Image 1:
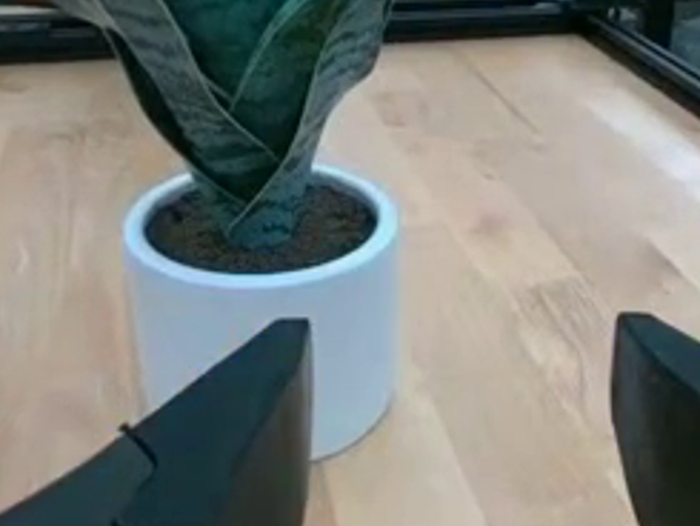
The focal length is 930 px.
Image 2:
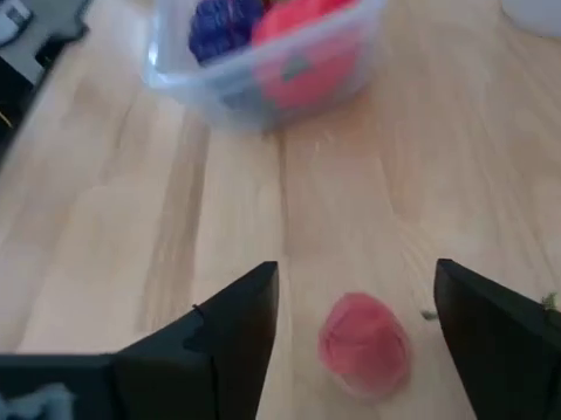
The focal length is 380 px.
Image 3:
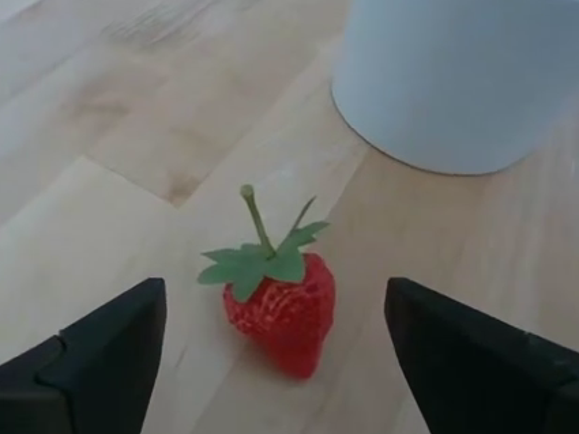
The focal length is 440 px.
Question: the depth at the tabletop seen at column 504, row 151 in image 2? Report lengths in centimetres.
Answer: Approx. 14.8 cm

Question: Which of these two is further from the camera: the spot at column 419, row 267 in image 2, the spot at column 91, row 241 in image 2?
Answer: The spot at column 91, row 241 in image 2

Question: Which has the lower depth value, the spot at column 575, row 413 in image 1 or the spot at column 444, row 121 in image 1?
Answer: The spot at column 575, row 413 in image 1

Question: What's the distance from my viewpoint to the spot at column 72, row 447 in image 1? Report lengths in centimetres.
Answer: Approx. 32.4 cm

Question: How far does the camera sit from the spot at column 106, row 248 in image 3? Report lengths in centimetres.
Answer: Approx. 14.5 cm

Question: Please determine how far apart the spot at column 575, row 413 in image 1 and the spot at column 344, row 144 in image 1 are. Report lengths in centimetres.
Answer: Approx. 26.7 cm

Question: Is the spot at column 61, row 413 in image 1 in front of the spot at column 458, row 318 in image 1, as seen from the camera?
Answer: Yes

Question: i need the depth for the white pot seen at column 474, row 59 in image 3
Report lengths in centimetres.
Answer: Approx. 14.8 cm

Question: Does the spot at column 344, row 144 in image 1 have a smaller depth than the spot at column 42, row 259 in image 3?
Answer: No

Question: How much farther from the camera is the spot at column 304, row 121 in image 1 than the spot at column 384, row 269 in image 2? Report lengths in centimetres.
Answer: 12.9 cm

